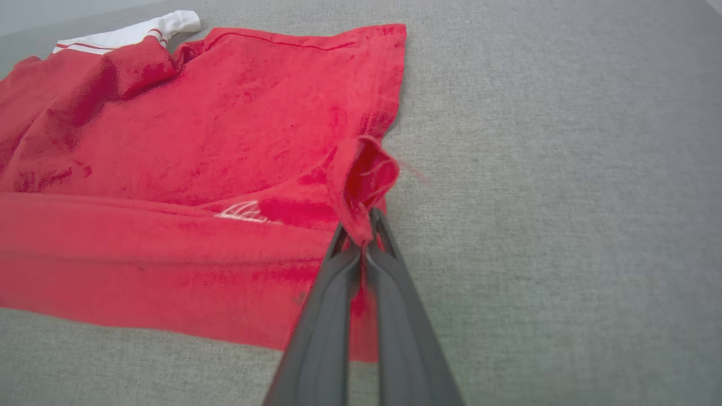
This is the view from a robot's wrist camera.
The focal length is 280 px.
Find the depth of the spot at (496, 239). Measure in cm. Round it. I'd say 14 centimetres.
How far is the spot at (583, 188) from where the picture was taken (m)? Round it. It's about 0.15 metres away.
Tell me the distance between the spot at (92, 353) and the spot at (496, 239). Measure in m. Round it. It comes to 0.23 metres.
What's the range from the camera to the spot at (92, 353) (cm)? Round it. It's about 14 centimetres away.
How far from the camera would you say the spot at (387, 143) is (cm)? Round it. Its depth is about 18 centimetres.
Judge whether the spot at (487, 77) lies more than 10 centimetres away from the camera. Yes.
